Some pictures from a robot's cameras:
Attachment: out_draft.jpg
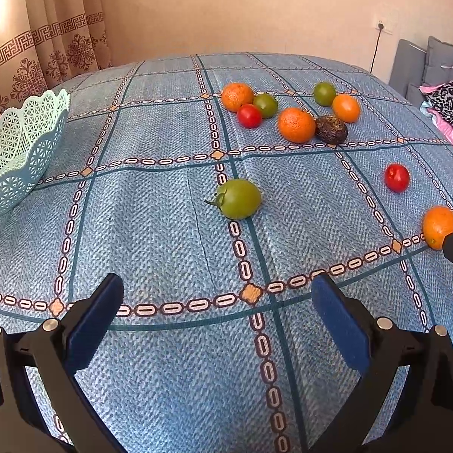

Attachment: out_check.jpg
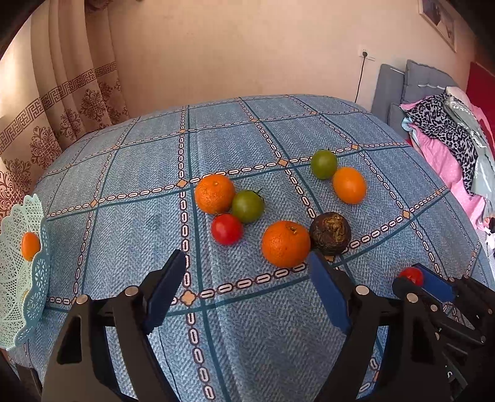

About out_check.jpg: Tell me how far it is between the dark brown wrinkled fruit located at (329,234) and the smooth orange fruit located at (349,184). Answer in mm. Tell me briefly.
Just about 64 mm.
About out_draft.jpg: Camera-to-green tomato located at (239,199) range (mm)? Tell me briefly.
It's about 150 mm away.
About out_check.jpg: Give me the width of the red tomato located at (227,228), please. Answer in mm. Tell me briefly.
About 28 mm across.
